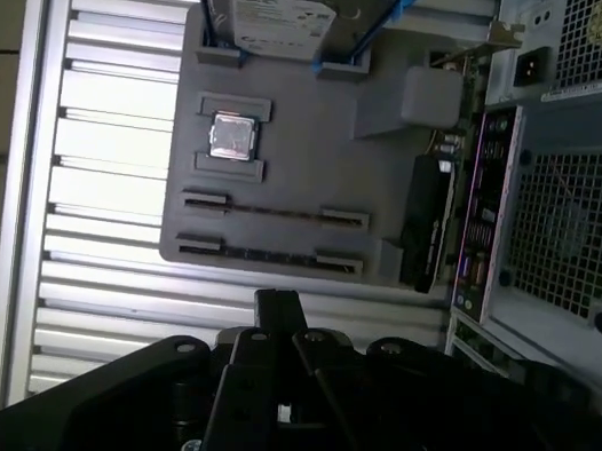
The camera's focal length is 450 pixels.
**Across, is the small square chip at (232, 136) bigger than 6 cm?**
No

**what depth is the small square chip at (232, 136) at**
About 34.7 cm

